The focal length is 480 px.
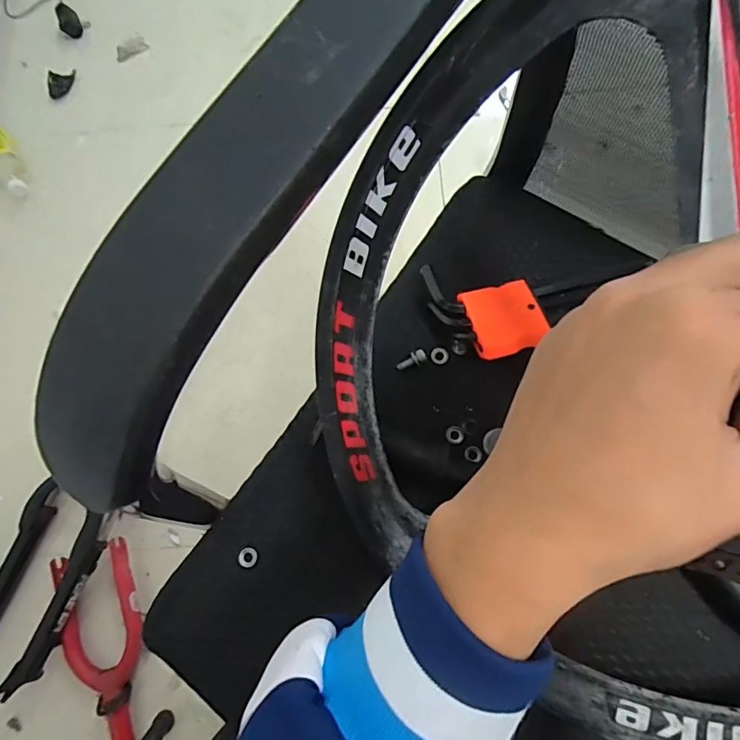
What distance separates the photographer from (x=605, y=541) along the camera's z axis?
13.4cm

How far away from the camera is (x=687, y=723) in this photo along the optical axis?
0.27 m

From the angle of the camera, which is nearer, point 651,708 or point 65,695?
point 651,708

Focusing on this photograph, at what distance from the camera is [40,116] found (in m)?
0.97

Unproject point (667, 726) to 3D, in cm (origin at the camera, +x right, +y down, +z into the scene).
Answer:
(16.7, 20.0, 27.0)

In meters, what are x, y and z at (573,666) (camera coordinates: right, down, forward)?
(0.120, 0.175, 0.284)

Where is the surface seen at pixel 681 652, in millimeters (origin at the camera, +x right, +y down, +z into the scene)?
(192, 174, 295)

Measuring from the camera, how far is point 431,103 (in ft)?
0.73

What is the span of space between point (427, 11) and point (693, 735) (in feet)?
1.24

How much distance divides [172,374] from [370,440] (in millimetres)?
149

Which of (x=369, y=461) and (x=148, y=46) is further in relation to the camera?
(x=148, y=46)

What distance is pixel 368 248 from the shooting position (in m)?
0.26

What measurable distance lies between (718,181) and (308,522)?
0.943 feet

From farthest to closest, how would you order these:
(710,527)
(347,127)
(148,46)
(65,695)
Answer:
(148,46) → (65,695) → (347,127) → (710,527)

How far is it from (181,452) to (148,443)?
0.79 metres

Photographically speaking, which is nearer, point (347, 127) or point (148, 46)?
point (347, 127)

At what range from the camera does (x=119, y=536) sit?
73.9 centimetres

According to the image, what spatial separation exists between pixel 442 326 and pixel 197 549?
0.23 metres

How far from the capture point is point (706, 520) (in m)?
0.14

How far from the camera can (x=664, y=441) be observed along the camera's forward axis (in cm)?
13.2

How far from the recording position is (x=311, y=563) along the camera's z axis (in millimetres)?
314

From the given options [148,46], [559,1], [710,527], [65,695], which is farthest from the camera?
[148,46]

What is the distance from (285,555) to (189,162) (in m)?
0.25
